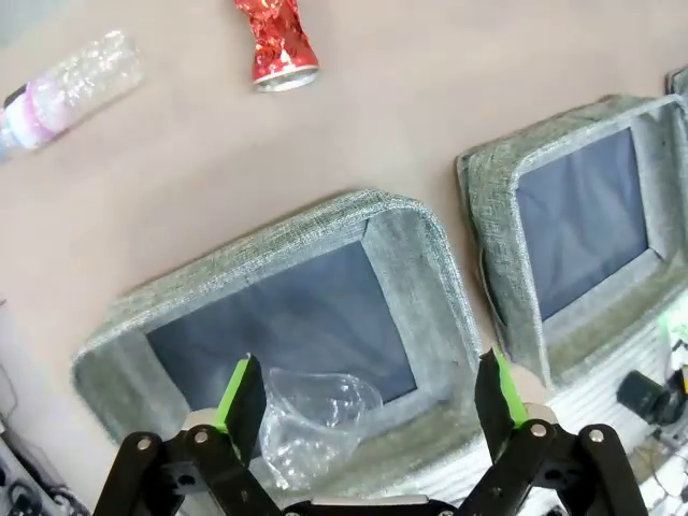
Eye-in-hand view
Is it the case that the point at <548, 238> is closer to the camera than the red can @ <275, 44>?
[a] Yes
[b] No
b
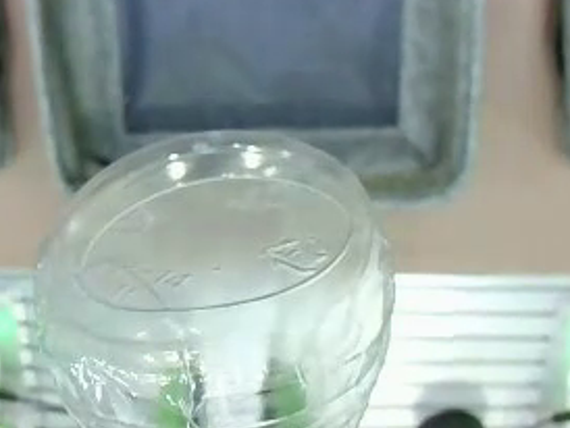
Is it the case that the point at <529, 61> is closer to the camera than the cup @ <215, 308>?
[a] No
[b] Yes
a
